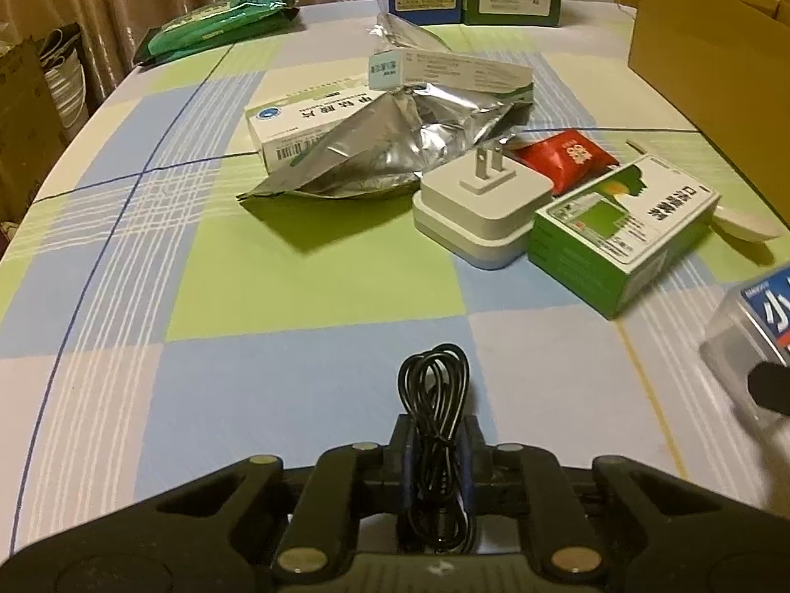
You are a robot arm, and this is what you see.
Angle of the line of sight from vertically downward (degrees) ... 41
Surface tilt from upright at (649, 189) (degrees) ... 87
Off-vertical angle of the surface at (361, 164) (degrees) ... 9
